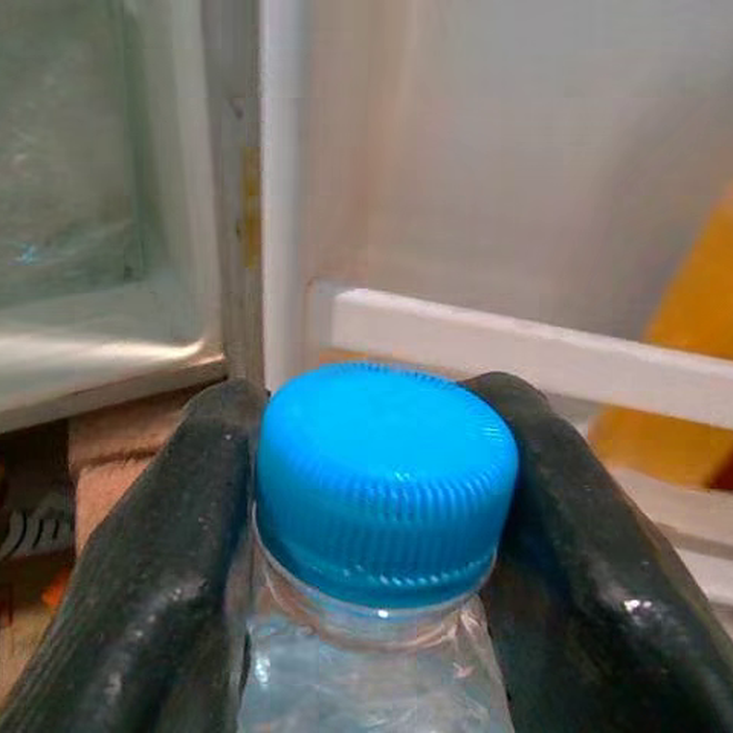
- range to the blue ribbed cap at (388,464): 6.4 centimetres.
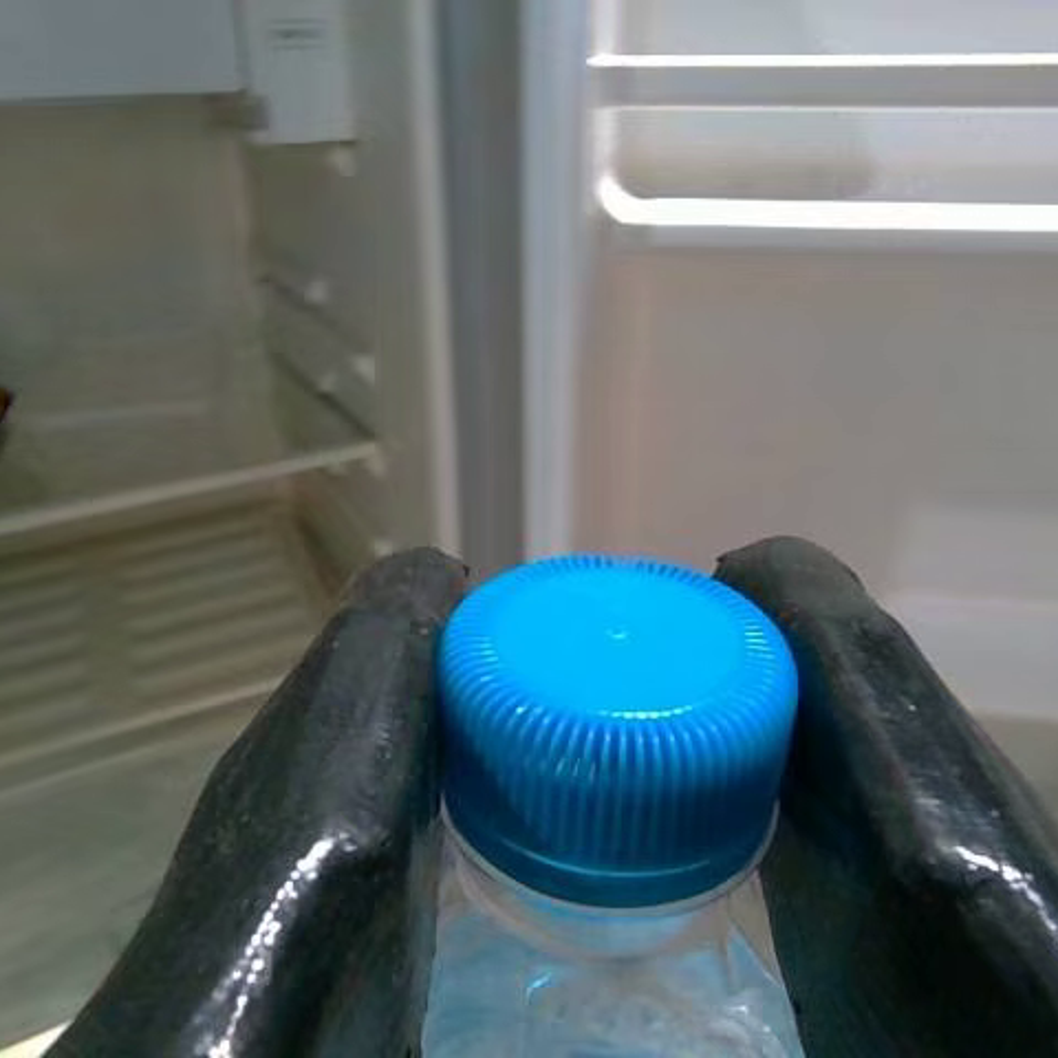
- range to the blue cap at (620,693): 6.8 centimetres.
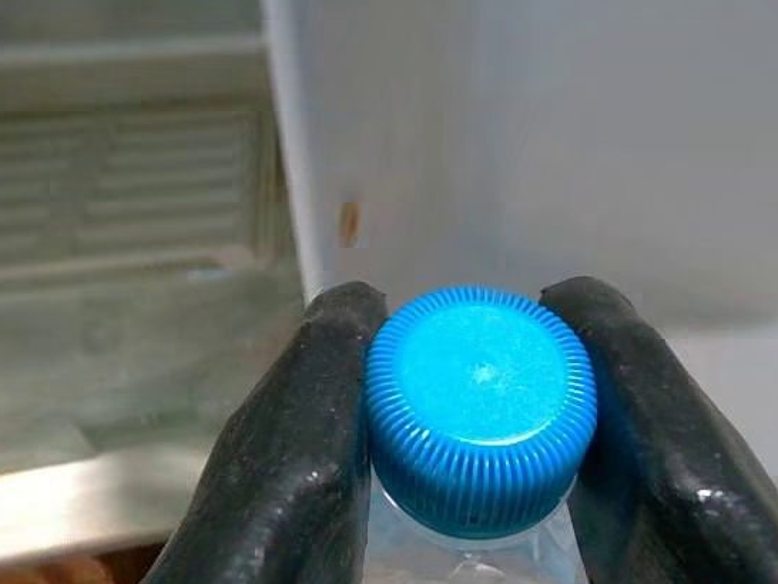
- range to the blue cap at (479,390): 7.1 centimetres.
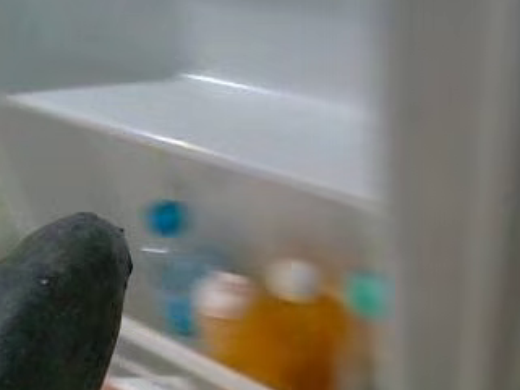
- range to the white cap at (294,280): 47.7 centimetres.
